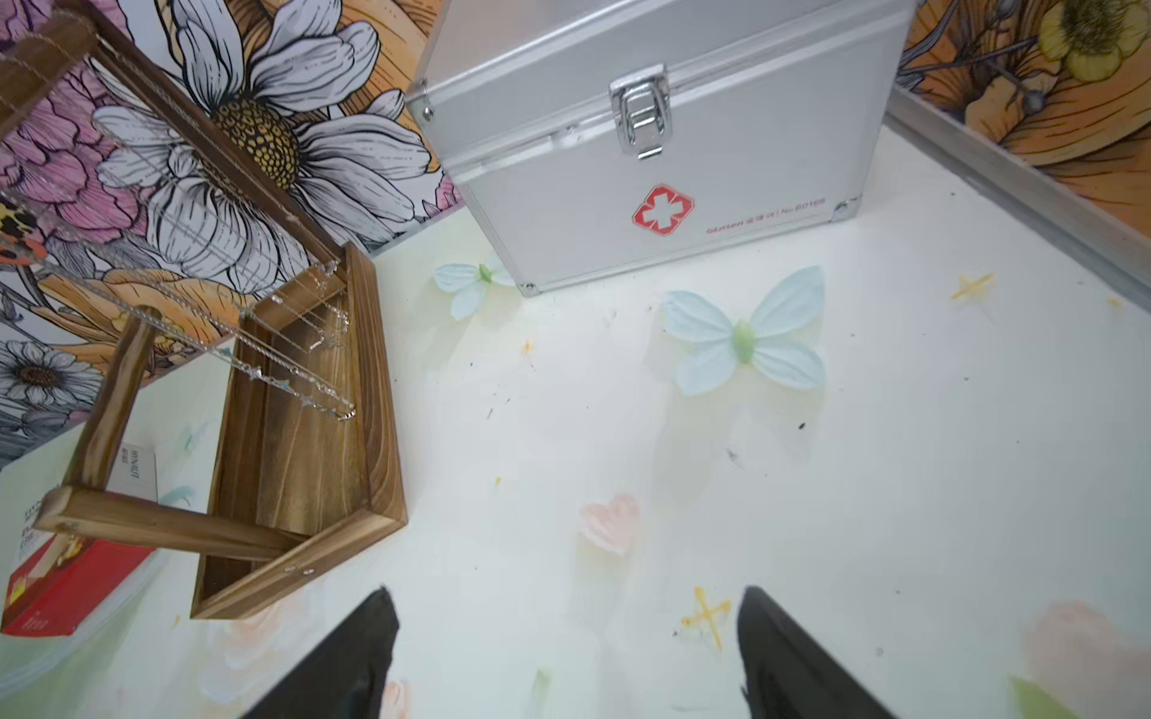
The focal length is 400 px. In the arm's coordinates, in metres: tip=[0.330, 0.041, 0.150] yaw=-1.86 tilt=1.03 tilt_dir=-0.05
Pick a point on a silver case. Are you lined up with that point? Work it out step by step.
Silver case: at (781, 73)
Where the gripper would land if lowered vertically: (665, 616)
Error right in the image ~ 0.100 m
Error up in the image ~ 0.225 m
Image right, in the arm's axes = (cos(yaw), sin(yaw)) = (cos(-1.86), sin(-1.86)) = (-0.285, -0.958)
Image up, in the arm's axes = (-sin(yaw), cos(yaw)) = (0.958, -0.285)
Move = error right * image right + error up * image up = 0.100 * (-0.285, -0.958) + 0.225 * (0.958, -0.285) = (0.187, -0.160) m
Target = tip + move = (0.330, 0.041) + (0.187, -0.160) = (0.517, -0.119) m
Distance to move = sqrt(0.187**2 + (-0.160)**2) = 0.246 m
Lined up (within 0.02 m)? 0.246 >= 0.02, so no
